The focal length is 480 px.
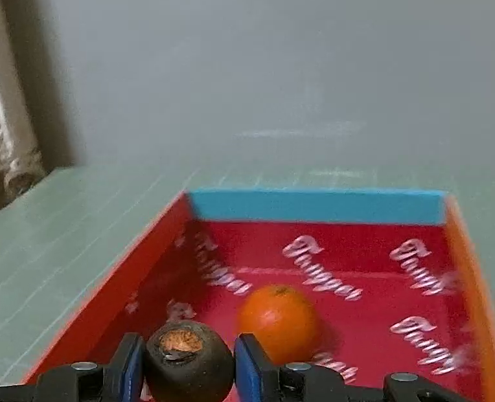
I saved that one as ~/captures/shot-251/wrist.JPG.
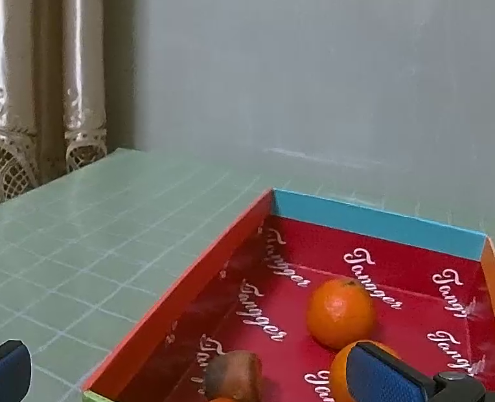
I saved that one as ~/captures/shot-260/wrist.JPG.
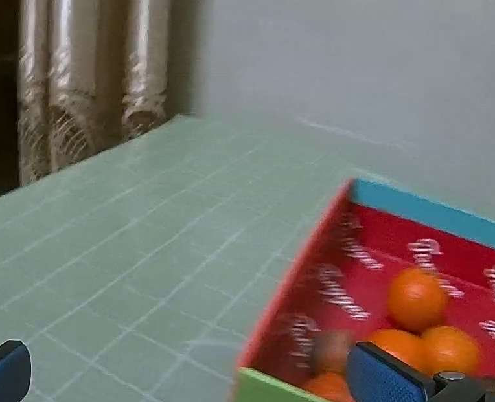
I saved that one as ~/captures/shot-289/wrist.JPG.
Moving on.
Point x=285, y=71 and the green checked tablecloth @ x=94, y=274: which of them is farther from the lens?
point x=285, y=71
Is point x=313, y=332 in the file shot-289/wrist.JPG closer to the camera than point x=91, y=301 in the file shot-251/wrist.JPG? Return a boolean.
False
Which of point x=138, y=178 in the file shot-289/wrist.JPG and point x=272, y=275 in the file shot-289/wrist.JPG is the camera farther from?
point x=138, y=178 in the file shot-289/wrist.JPG
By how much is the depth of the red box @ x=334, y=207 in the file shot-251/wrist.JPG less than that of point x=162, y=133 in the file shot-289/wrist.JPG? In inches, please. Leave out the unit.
11.8
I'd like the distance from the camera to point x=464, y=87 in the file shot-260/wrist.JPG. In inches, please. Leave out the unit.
19.9
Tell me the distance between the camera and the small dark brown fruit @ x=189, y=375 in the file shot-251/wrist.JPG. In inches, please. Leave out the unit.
4.9
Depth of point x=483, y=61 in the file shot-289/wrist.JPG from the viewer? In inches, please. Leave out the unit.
20.4
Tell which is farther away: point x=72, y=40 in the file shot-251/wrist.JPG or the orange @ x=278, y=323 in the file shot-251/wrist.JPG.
point x=72, y=40 in the file shot-251/wrist.JPG
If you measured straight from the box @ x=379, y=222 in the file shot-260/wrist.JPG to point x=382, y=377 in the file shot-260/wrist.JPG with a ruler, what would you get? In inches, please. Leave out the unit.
9.0
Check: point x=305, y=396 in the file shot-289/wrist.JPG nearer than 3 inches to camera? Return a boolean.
False
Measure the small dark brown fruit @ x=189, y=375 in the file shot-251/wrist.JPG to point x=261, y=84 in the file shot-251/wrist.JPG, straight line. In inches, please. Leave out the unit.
17.4
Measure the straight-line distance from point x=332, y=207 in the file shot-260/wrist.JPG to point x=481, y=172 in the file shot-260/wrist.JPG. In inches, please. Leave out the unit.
11.1
